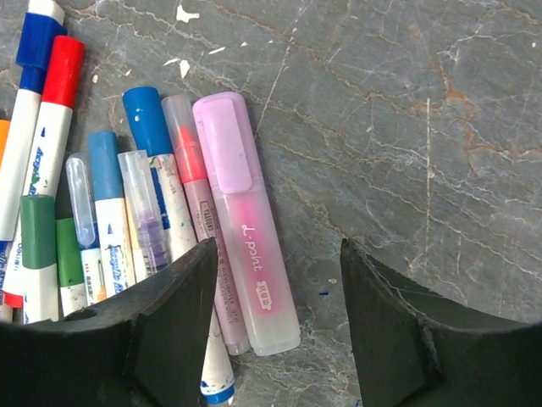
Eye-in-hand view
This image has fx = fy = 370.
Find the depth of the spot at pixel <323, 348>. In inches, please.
The depth is 6.8 inches.
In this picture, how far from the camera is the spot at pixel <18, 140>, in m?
The spot at pixel <18, 140> sits about 0.163 meters away.
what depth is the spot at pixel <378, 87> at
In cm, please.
The spot at pixel <378, 87> sits about 17.1 centimeters away.
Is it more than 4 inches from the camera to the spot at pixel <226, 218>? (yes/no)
Yes.
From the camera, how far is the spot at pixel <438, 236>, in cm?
The depth is 17.1 centimeters.
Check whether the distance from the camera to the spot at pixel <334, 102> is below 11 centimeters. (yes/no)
No.
